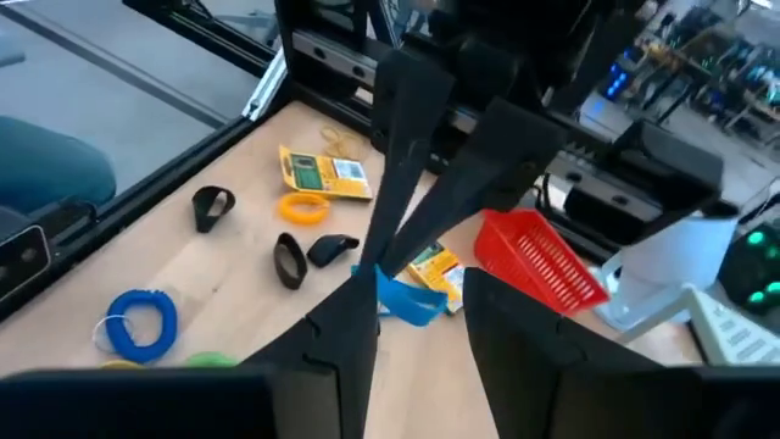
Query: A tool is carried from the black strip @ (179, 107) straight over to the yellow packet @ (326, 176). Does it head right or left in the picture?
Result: Right
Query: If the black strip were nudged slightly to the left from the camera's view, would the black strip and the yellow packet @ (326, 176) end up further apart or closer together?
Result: Further apart
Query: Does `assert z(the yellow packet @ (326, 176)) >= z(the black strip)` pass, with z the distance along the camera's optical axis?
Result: No
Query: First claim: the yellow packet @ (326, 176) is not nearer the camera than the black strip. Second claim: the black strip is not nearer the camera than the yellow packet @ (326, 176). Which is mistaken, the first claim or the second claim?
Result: The first claim
